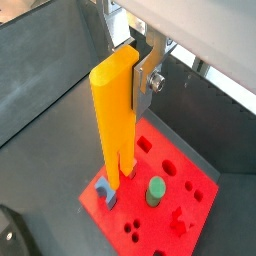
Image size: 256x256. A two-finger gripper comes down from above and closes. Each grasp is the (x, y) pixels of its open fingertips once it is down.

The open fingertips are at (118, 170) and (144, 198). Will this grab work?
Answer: No

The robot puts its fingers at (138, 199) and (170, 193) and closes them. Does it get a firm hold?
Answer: Yes

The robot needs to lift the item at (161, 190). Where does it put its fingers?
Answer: [[143, 183], [165, 203]]

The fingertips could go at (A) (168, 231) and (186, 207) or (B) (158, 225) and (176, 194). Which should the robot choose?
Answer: A

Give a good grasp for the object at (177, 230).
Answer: [[164, 203], [198, 242]]

